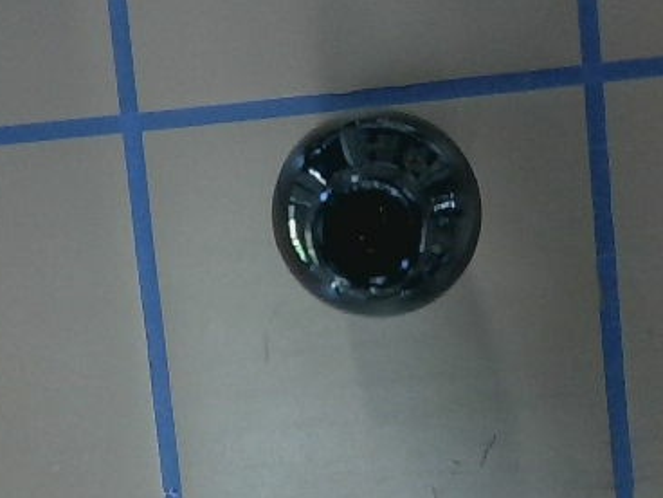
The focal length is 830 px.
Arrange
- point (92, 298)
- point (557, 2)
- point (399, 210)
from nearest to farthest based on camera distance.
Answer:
point (399, 210) < point (557, 2) < point (92, 298)

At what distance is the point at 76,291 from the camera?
451mm

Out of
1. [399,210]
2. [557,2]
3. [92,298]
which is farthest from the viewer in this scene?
[92,298]

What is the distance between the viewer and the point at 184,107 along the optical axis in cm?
43.9

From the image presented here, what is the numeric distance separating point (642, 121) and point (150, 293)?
0.271 meters

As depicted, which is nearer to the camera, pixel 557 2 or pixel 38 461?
pixel 557 2

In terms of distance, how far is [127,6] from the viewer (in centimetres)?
43.7

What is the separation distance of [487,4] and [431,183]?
19.0 centimetres

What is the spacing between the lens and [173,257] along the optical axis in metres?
0.445

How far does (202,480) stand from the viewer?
0.453 meters

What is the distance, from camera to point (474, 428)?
43.9cm

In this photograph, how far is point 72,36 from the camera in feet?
1.446

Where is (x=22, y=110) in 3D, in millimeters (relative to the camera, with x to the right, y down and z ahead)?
(-163, -73, 446)

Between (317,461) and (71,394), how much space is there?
138mm

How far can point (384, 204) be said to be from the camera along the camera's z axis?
26.2 cm

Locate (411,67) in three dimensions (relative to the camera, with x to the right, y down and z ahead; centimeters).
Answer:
(4.1, -9.3, 42.7)

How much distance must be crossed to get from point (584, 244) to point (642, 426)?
0.331 feet

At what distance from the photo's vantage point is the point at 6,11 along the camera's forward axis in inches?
17.42

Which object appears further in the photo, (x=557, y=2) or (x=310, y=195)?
(x=557, y=2)

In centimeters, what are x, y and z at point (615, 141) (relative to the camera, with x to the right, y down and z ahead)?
(14.5, -5.5, 42.2)

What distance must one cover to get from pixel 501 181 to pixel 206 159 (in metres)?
0.154

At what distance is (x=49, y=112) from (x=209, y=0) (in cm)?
10.3
